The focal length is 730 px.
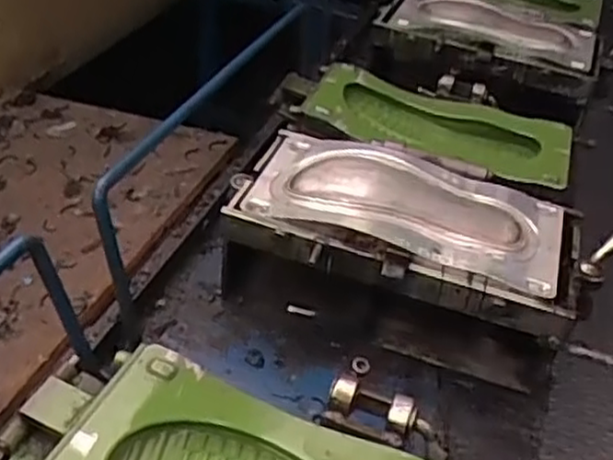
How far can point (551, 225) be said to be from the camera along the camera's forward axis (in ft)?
2.853

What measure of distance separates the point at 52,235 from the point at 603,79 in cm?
100.4

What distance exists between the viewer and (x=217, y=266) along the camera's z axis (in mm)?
957

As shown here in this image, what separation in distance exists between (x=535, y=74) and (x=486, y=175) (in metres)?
0.451

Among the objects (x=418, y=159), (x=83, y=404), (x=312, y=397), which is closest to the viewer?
(x=83, y=404)

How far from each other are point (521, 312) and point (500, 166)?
360 mm

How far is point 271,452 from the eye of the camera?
60.8 centimetres

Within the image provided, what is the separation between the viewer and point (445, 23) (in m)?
1.314

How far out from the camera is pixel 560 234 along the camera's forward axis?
85.8 centimetres

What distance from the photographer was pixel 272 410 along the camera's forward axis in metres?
0.605

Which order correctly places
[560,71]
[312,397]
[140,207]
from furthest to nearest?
1. [560,71]
2. [140,207]
3. [312,397]

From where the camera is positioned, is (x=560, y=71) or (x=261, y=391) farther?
(x=560, y=71)

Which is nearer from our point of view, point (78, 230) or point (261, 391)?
point (261, 391)

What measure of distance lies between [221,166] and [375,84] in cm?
27.4

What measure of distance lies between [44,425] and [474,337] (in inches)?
21.57

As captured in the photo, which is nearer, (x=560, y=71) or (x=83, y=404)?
(x=83, y=404)

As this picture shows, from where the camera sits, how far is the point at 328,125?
3.234ft

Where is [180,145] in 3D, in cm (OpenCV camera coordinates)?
(-20.5, -13.7, 118.0)

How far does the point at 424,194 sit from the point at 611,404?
119.8 cm

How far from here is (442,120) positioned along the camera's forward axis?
1.089m

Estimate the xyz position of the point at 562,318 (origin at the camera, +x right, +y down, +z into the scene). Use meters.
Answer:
(0.273, 0.094, 0.771)

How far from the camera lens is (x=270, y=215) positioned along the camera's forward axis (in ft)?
2.697

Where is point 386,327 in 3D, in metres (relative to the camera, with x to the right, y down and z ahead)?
(0.100, 0.123, 0.913)
